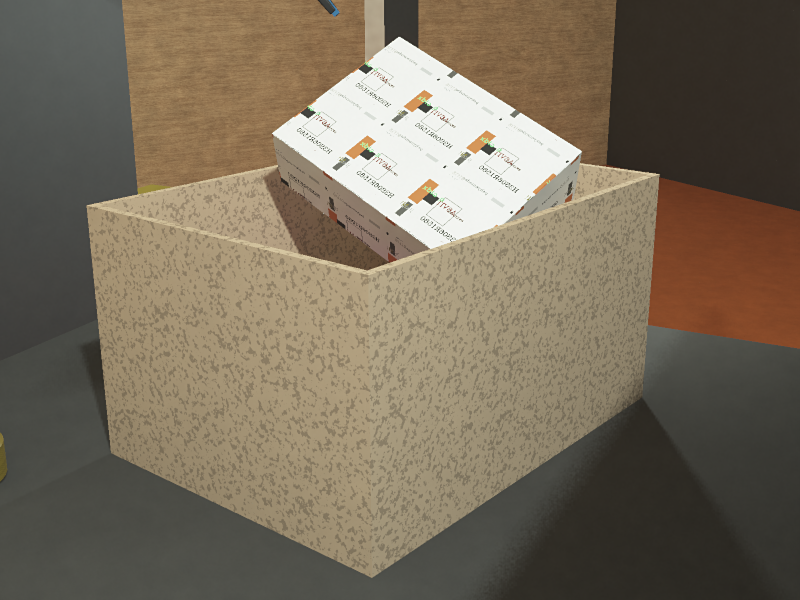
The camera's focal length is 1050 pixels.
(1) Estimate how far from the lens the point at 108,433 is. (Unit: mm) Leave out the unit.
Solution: 950
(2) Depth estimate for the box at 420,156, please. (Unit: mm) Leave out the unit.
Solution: 875
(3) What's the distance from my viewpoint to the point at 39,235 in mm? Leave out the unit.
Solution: 1376
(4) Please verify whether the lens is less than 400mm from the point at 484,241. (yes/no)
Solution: No
